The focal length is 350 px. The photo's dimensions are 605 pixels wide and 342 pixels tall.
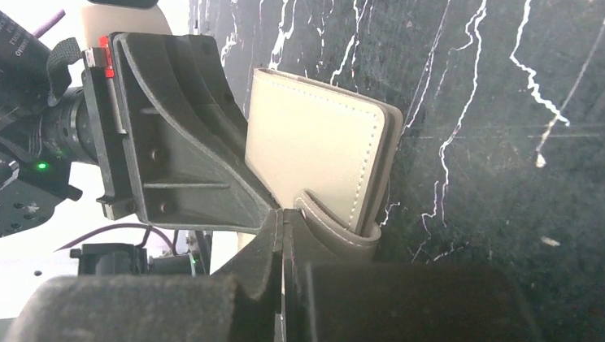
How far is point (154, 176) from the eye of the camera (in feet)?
0.605

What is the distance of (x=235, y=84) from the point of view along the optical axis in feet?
0.946

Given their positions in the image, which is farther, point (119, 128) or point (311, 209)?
point (119, 128)

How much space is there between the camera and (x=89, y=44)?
175mm

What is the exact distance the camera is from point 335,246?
128 millimetres

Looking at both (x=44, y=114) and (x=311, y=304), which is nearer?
(x=311, y=304)

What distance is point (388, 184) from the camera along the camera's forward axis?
4.97 inches

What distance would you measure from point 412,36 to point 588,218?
0.229 feet

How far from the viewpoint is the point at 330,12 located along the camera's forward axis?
0.155 m

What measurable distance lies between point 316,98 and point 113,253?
0.381 m

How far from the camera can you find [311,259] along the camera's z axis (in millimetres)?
88

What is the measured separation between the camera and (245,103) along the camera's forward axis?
26.7cm

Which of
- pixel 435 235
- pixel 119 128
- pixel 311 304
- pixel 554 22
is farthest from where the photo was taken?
pixel 119 128

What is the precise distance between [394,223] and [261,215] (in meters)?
0.067

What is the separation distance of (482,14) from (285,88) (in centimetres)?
7.5

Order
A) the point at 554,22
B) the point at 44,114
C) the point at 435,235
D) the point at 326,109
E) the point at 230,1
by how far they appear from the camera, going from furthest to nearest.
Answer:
1. the point at 230,1
2. the point at 44,114
3. the point at 326,109
4. the point at 435,235
5. the point at 554,22

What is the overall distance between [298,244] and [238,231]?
0.273ft

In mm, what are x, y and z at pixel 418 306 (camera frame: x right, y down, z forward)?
(10, 12, 32)

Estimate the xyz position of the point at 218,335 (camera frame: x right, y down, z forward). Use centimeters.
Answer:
(-0.7, 1.5, 3.1)

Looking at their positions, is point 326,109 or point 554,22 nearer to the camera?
point 554,22

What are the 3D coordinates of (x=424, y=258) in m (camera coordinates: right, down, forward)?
(0.038, 0.028, 0.113)

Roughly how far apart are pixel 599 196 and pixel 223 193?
145 mm

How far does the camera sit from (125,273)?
0.400 meters
